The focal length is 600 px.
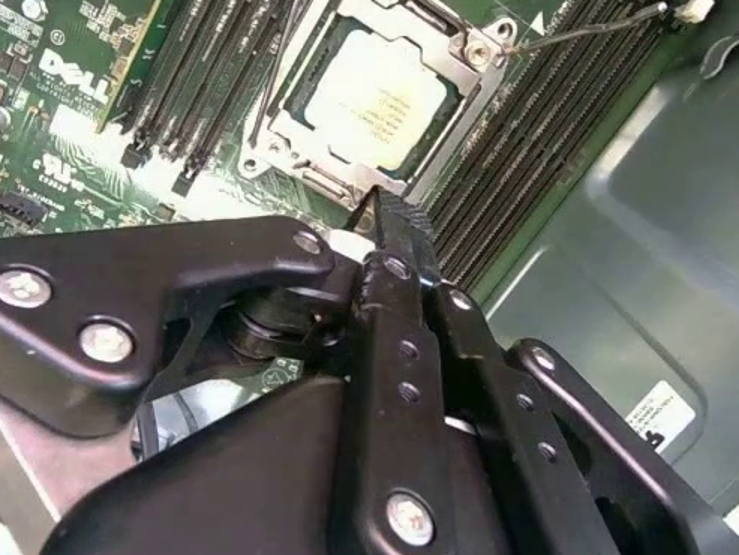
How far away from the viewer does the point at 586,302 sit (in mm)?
215

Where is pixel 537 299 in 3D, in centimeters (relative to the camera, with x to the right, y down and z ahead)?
(6.8, 0.9, 24.3)

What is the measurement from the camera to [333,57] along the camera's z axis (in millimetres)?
217

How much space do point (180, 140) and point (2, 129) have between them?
68mm

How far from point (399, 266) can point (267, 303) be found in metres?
0.03

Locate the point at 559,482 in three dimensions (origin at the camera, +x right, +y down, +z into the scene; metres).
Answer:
(0.026, 0.028, 0.084)

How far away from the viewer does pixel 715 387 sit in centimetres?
15.4

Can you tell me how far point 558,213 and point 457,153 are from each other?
5.3cm

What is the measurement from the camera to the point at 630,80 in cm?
23.3

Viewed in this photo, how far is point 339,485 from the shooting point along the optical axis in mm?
72

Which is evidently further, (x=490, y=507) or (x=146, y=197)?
(x=146, y=197)

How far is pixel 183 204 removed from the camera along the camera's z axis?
0.24 meters

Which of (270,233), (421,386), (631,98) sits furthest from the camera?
(631,98)

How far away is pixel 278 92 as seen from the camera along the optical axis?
22.3cm

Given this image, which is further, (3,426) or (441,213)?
(441,213)

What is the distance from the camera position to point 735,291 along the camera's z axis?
16.3 centimetres

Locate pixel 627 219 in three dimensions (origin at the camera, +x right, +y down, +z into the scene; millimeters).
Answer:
(94, -21, 218)

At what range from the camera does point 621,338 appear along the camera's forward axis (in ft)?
0.63

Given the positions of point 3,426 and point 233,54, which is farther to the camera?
point 233,54

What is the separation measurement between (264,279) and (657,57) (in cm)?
20.1

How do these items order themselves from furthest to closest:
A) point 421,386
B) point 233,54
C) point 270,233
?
1. point 233,54
2. point 270,233
3. point 421,386

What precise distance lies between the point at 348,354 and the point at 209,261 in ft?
0.09

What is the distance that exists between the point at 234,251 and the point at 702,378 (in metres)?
0.13
